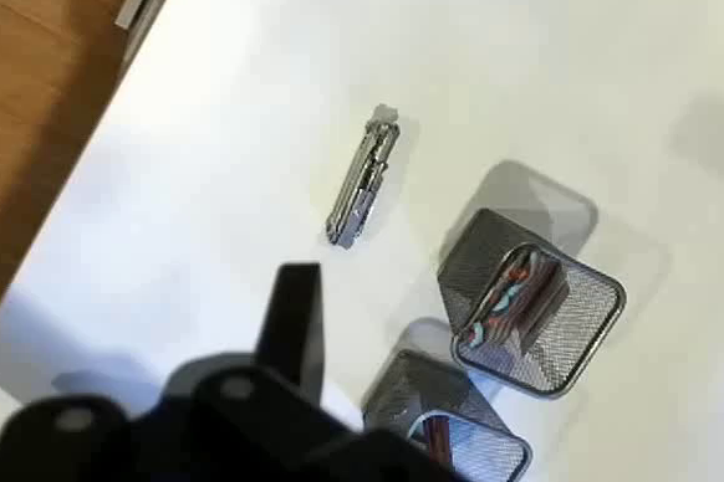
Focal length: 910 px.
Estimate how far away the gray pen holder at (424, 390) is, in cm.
71.7
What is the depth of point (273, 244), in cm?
66.7
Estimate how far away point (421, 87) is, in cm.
64.4
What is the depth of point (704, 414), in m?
0.809
